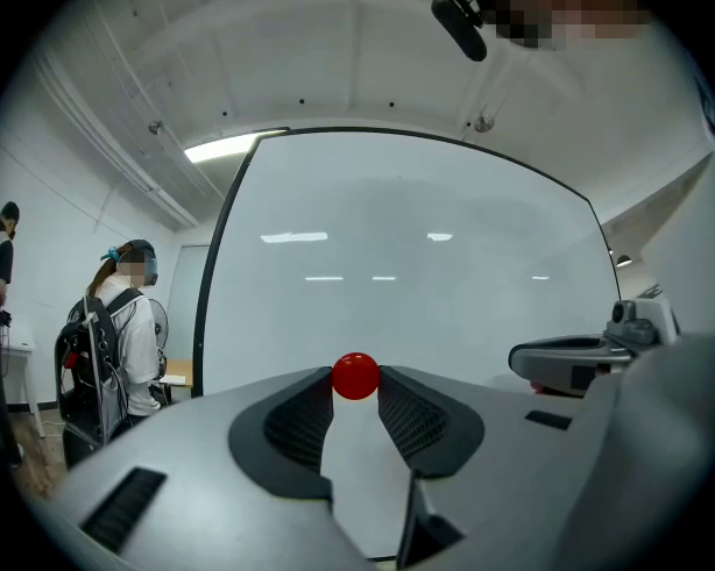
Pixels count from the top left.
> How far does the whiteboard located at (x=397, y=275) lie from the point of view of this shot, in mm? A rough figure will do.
I'd estimate 222 millimeters.
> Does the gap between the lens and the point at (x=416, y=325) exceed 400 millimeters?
No
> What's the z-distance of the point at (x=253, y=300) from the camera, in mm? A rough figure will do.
Roughly 211 millimeters from the viewpoint.
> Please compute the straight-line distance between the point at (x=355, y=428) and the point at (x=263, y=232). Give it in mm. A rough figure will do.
It's about 287 millimeters.
